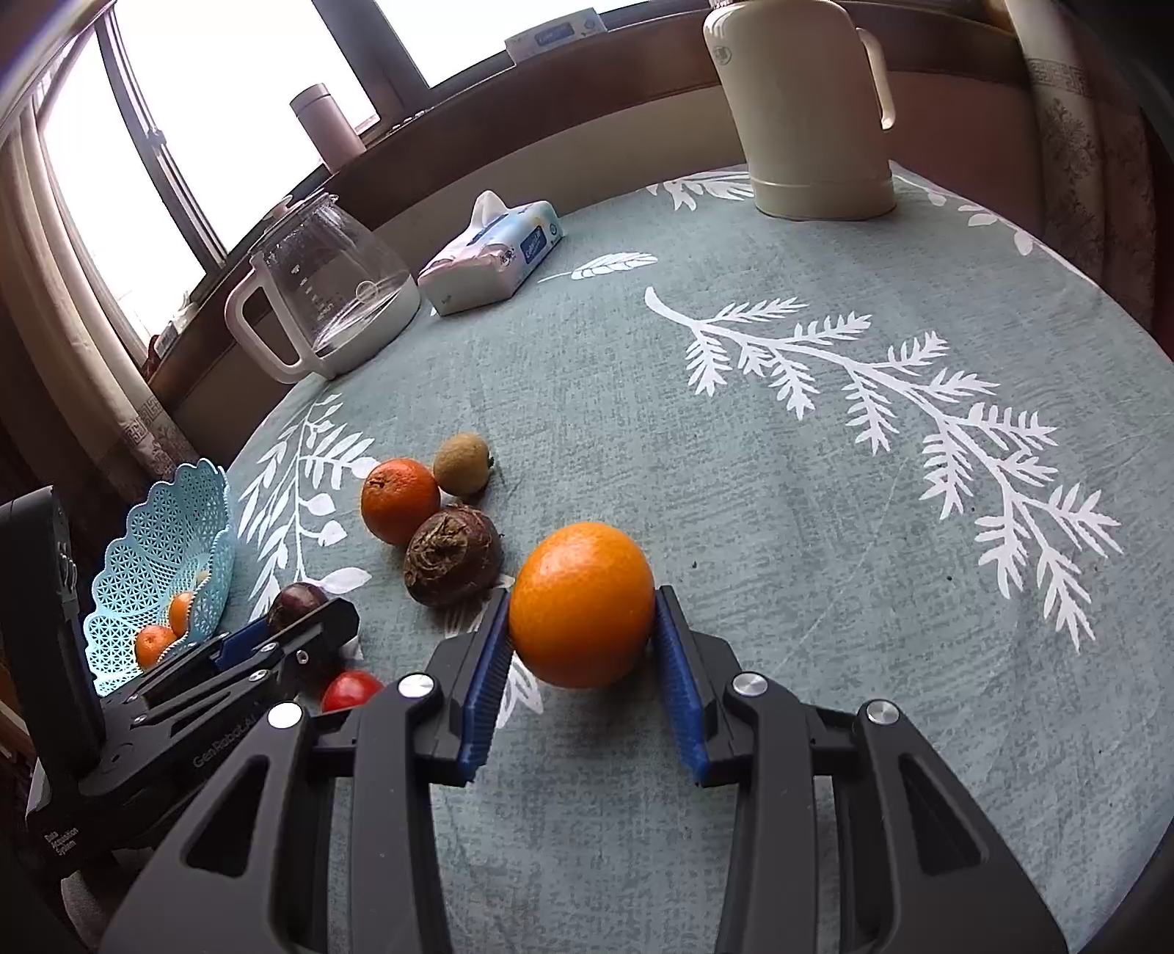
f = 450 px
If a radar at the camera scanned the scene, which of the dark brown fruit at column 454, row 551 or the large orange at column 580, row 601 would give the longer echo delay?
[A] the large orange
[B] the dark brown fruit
[B] the dark brown fruit
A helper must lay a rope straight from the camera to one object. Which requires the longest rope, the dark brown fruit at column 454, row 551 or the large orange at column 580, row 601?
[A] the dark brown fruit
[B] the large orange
[A] the dark brown fruit
